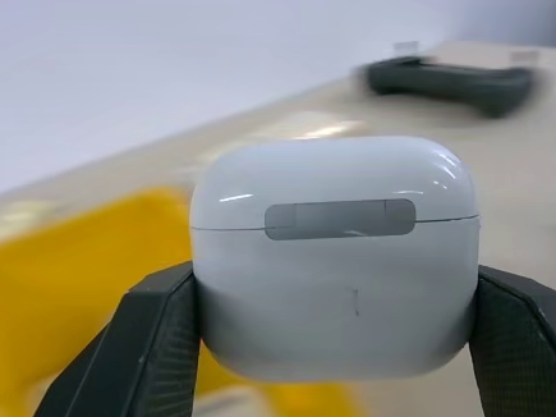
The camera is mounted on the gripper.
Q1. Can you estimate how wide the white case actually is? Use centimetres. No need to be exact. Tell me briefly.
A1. Somewhere near 5 cm.

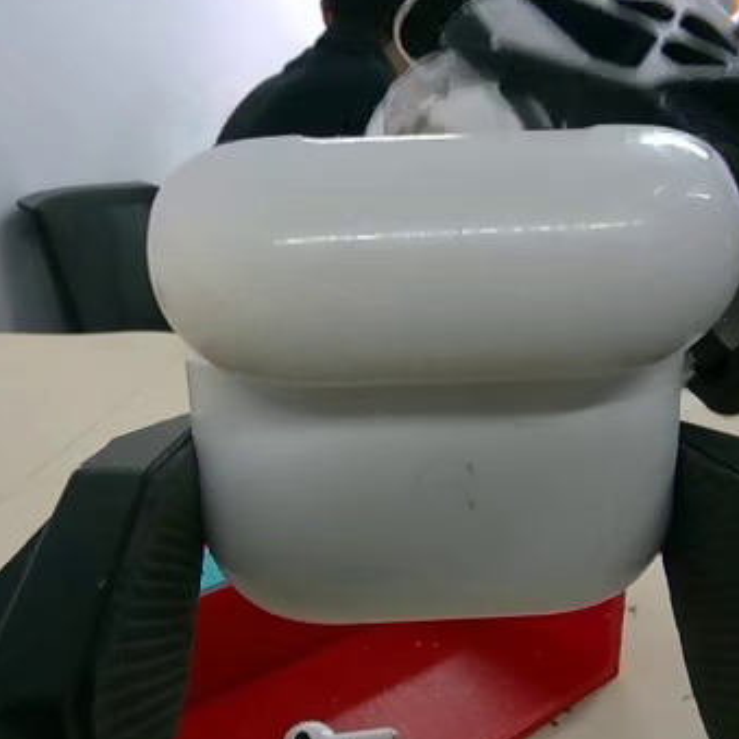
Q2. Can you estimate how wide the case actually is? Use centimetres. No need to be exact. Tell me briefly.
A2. Somewhere near 5 cm.

